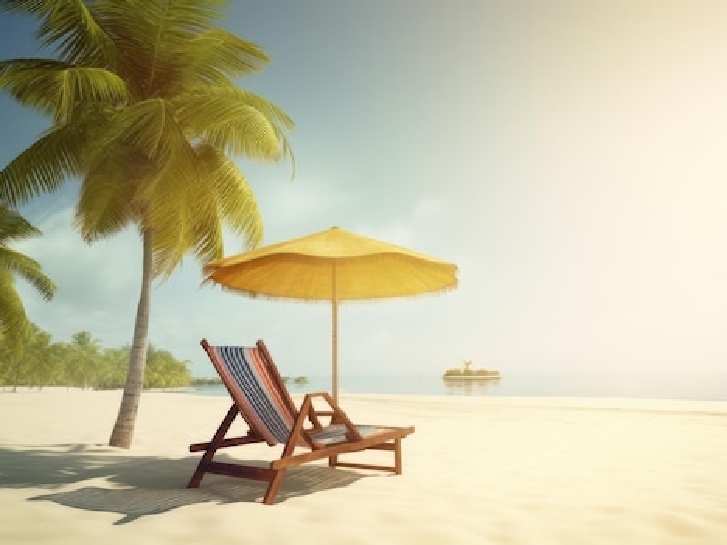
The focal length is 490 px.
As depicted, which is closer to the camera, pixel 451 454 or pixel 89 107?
pixel 451 454

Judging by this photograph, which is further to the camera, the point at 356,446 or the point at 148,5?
the point at 148,5

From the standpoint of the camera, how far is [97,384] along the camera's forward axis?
68504mm

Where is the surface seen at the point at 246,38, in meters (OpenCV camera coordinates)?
(-1.66, -3.36, 7.21)

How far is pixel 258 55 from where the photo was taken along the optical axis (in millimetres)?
7250

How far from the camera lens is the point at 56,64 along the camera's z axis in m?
6.77

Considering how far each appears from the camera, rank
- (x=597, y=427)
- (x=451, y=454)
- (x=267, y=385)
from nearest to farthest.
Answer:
1. (x=267, y=385)
2. (x=451, y=454)
3. (x=597, y=427)

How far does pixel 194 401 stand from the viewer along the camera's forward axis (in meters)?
18.8

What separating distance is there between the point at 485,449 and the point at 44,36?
767cm

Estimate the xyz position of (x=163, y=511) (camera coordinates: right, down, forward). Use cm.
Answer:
(-119, 144, 306)

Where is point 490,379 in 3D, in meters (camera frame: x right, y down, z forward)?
(17.63, 14.87, 66.87)

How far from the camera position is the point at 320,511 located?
3.12 meters

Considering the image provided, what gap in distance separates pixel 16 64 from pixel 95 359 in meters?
64.2

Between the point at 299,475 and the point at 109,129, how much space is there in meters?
4.69

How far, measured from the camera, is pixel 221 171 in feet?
25.0

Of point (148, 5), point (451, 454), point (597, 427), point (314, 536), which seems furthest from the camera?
point (597, 427)

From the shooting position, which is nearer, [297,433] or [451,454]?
[297,433]

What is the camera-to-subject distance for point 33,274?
20087 millimetres

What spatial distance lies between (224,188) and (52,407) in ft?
35.8

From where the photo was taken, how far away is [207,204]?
7593mm

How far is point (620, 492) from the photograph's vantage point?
3.54 meters

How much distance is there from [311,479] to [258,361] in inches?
43.4

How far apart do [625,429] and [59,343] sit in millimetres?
66060
